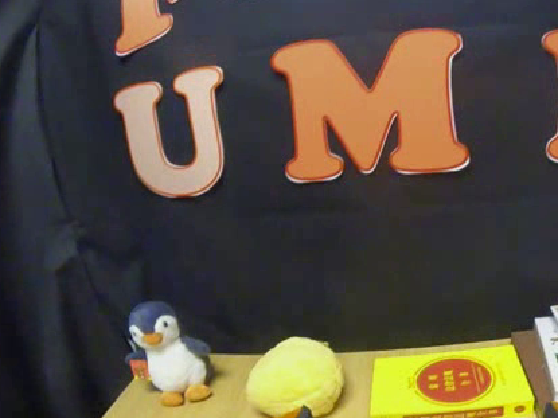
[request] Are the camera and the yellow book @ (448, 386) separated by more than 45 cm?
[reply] Yep
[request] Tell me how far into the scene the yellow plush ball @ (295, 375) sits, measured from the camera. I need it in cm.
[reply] Roughly 66.5 cm.
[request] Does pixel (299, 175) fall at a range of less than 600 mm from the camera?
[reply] Nope
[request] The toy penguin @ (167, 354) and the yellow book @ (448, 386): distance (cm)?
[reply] Straight line: 51.8 cm.
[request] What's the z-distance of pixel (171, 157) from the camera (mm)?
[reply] 1046 mm from the camera.
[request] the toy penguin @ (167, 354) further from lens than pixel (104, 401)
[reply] Nope
